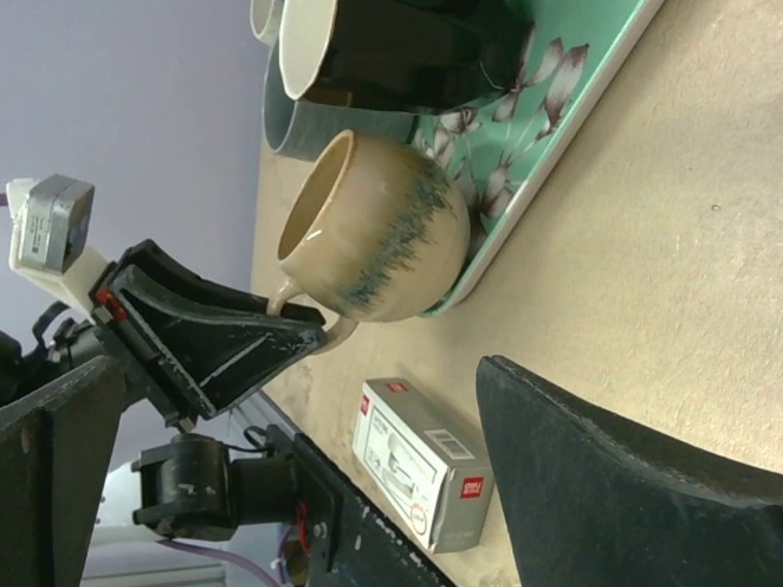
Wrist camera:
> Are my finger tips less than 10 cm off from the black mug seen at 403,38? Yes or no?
No.
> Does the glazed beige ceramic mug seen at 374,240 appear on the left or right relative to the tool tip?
Right.
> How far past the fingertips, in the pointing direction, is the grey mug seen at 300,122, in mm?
256 mm.
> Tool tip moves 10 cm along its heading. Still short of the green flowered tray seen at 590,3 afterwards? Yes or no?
Yes.
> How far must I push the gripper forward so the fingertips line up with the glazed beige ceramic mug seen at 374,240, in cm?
13.3 cm.
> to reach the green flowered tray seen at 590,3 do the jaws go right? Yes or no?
Yes.
